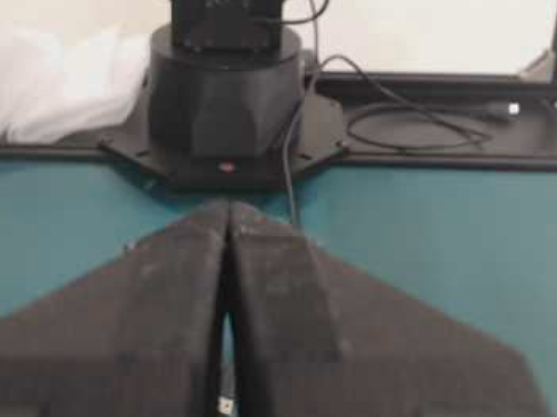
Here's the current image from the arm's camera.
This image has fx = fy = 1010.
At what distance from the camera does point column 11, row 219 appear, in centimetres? 69.2 centimetres
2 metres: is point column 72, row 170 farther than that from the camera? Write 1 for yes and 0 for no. 0
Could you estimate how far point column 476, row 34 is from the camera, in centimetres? 127.8 centimetres
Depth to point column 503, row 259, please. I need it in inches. 26.3 inches
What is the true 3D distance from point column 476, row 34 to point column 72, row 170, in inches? 27.3 inches
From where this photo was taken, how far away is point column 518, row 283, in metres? 0.647 metres
